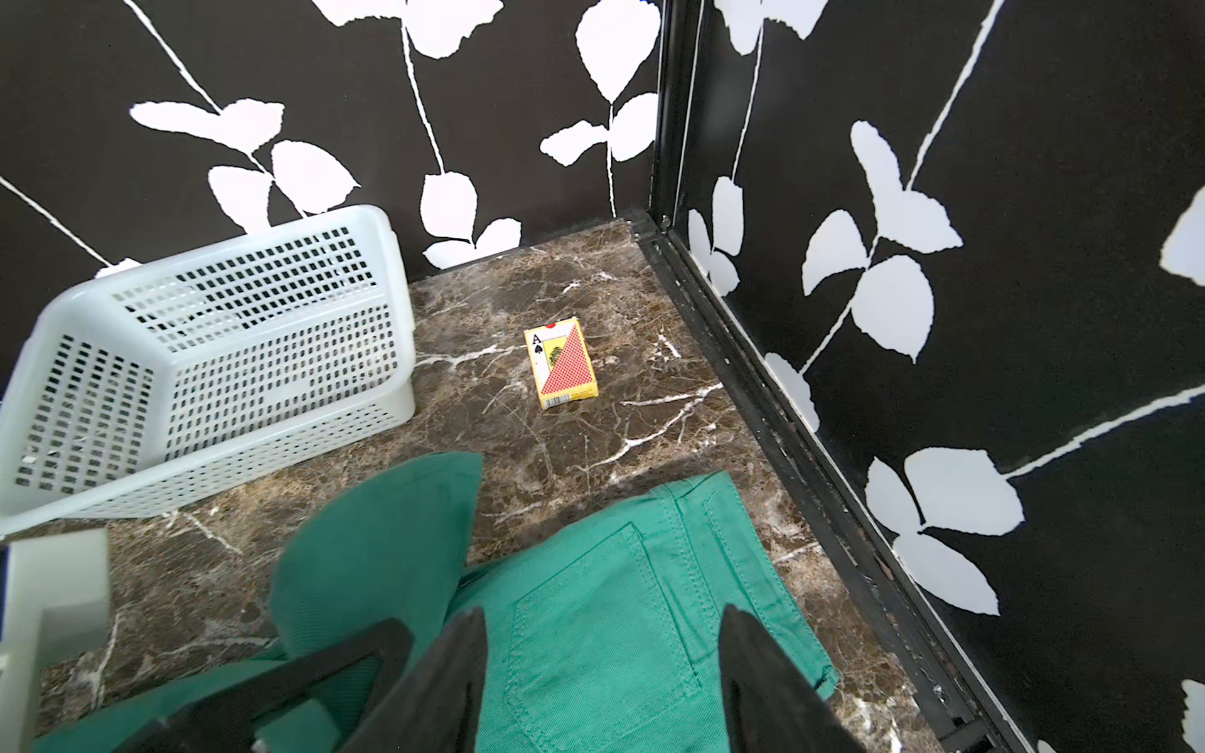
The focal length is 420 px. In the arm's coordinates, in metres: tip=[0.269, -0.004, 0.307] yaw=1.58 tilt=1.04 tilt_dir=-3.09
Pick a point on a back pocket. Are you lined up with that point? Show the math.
Back pocket: pixel (587, 660)
Where the gripper would land if lowered straight down: (622, 662)
Offset right in the image ≈ -0.027 m
Offset up in the image ≈ 0.001 m
Image right, in the arm's axes = (cos(yaw), sin(yaw)) = (cos(1.58), sin(1.58)) = (-0.009, 1.000)
Image up, in the arm's axes = (-sin(yaw), cos(yaw)) = (-1.000, -0.009)
Move = offset right · image right + offset up · image up = -0.027 · (-0.009, 1.000) + 0.001 · (-1.000, -0.009) = (-0.001, -0.027) m
Goal = tip + move = (0.269, -0.004) + (-0.001, -0.027) = (0.268, -0.031) m
Distance to move = √((-0.001)² + (-0.027)²) = 0.027 m
Lined up (within 0.02 m)? 0.027 ≥ 0.02, so no
